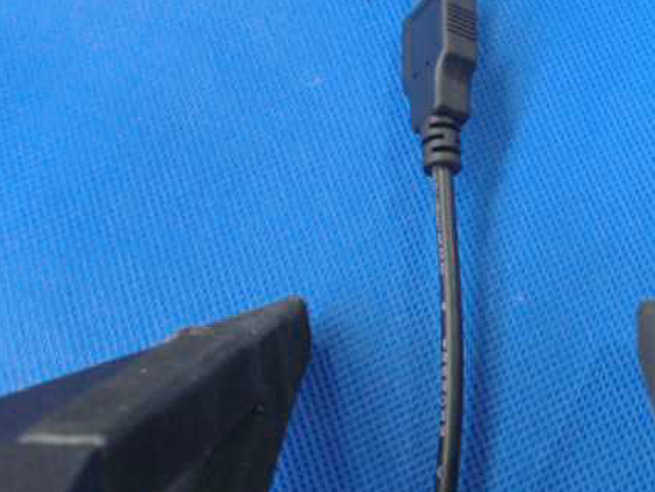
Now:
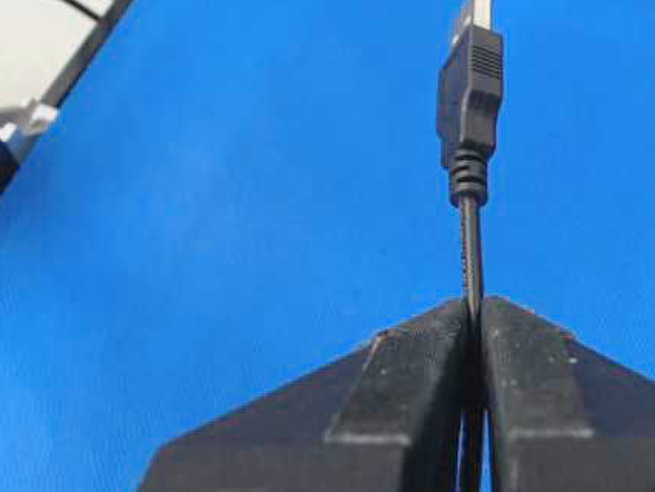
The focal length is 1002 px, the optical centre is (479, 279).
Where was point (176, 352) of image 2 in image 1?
[43, 123]
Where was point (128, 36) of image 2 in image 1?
out of view
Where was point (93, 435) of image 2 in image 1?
out of view
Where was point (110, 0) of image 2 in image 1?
out of view
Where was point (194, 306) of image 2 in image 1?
[73, 60]
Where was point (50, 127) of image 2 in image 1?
out of view
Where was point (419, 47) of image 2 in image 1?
out of view
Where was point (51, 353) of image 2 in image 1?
out of view
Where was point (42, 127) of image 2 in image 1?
out of view
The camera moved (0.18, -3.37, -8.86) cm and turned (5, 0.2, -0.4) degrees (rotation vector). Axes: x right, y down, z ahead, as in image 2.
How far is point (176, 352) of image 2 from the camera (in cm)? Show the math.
In image 1: (43, 123)
Lens distortion: small
With the camera's turn undone = (43, 123) rotated by (-5, -0.2, 0.4) degrees = (44, 208)
Parallax in y = 208 − 352 = -144 px
Pixels from centre = 208 − 279 = -71 px
Depth = (focal length × move down − pixels from centre × move ahead) ÷ parallax = (1002 × (-3.37) − (-71) × (-8.86)) ÷ (-144) = (-3376.74 − 629.06) ÷ (-144) = -4005.8 ÷ (-144) = 27.8 cm
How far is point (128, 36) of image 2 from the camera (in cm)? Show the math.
In image 1: out of view, so can't triangulate
Depth ≈ 33.3 cm
